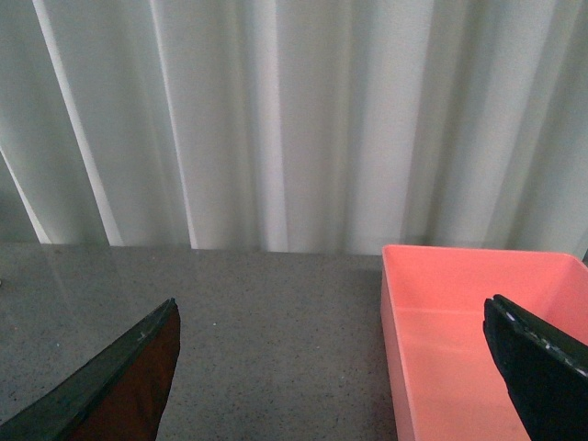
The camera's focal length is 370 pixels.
Relative to the gripper, how far over to the left or right is the pink bin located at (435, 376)?
(A) 15.5 cm to the left
(B) 15.5 cm to the right
B

Camera distance of the pink bin?
(A) 296.1 cm
(B) 41.9 cm
(C) 154.4 cm
(D) 80.5 cm
B

What's the vertical misalignment between the gripper heading and the pink bin, seen in the wrist cam?
(A) 29.1 cm up
(B) 29.1 cm down
B

